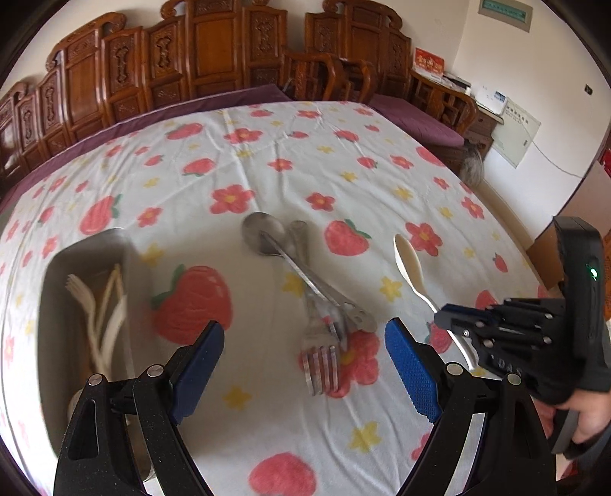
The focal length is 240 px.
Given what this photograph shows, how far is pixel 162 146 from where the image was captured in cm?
33.9

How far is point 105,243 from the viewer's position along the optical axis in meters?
0.165

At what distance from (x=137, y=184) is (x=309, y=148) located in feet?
0.926

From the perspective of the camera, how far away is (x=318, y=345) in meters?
0.166

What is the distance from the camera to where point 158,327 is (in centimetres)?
17.2

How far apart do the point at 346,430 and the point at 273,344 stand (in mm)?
92

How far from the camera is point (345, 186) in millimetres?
306

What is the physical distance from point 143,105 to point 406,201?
1187 mm

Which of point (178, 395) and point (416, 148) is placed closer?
point (178, 395)

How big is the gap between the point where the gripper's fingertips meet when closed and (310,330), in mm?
49

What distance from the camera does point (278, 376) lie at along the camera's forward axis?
16.5cm

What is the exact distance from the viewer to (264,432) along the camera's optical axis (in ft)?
0.450

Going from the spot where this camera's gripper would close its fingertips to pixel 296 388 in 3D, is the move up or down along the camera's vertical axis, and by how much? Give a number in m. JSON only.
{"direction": "down", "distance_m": 0.064}

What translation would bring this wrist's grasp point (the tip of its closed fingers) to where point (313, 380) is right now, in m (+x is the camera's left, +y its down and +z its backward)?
(-0.006, 0.058, -0.033)

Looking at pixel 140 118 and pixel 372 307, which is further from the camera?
pixel 140 118

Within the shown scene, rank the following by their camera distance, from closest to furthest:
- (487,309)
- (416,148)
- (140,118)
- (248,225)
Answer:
(487,309) < (248,225) < (416,148) < (140,118)

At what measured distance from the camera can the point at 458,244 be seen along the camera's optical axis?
0.269 meters

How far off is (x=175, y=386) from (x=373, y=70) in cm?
85.7

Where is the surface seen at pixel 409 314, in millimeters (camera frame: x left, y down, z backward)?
(-100, 53, -205)

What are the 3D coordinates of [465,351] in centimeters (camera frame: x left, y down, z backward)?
(-14.4, 8.3, -16.4)

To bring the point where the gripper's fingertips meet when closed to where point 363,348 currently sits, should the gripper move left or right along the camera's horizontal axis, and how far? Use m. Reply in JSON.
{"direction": "right", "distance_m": 0.049}

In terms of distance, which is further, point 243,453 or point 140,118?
point 140,118

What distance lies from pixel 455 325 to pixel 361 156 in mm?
306

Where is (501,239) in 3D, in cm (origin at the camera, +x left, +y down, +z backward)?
(-33.7, -3.6, -29.7)

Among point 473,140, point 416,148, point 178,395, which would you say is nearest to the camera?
point 178,395

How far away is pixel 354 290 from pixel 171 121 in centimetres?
53.6

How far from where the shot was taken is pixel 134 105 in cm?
70.3
